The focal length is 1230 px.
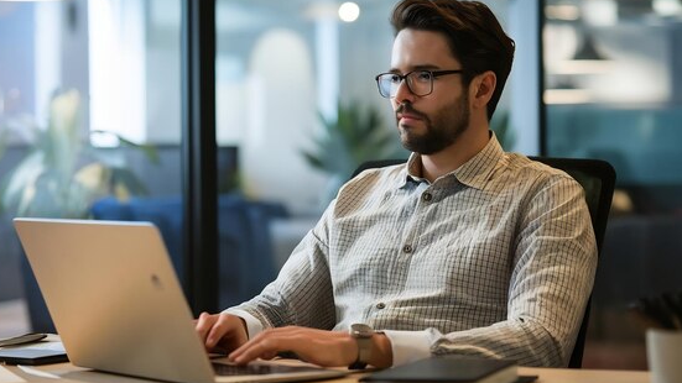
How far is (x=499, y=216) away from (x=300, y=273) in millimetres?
477

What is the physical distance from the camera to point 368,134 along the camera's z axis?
4585 mm

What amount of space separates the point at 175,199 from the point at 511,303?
7.36 ft

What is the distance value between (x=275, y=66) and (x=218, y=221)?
1.99 ft

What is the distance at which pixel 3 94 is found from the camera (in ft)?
13.4

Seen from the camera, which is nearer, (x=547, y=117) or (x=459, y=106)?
(x=459, y=106)

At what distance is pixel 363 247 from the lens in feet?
8.34

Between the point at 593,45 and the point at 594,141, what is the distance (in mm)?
362

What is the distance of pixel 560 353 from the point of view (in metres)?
2.20

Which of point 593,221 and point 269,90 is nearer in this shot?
point 593,221

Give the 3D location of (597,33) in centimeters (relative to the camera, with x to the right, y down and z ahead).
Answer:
(96, -59, 458)

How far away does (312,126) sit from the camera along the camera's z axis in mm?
4516

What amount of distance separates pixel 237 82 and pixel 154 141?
0.37 meters

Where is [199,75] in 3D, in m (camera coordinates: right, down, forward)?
(-0.49, -0.40, 4.22)

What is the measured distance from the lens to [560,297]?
2.22m

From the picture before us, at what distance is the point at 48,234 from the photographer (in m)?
1.94

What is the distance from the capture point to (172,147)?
4312 mm

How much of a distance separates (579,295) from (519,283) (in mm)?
113

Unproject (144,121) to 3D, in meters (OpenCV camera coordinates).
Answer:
(-0.69, -0.24, 4.27)

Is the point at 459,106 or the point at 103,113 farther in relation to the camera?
the point at 103,113

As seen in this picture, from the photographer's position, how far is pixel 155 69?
4269 mm
